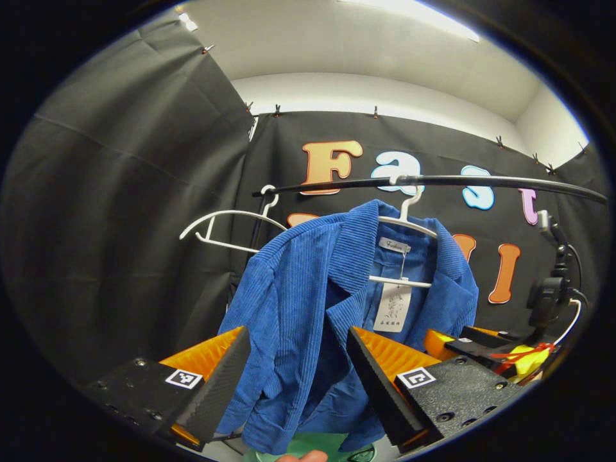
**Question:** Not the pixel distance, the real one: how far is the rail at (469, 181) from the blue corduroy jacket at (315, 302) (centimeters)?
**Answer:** 30.3

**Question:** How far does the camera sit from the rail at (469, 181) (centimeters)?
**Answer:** 23.8

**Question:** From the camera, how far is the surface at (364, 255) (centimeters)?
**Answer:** 24.2

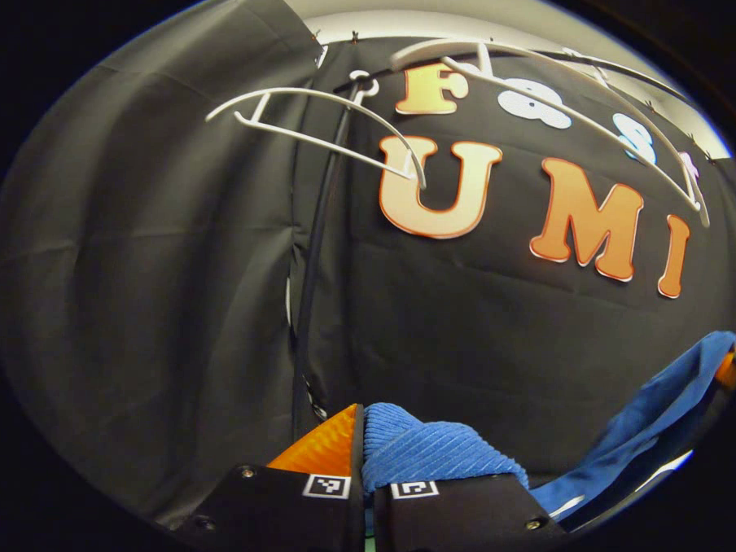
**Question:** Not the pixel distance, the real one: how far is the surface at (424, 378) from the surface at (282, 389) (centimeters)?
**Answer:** 43.5

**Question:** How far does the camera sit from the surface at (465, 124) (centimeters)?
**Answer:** 49.2

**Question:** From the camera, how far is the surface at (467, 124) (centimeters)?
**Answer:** 49.0

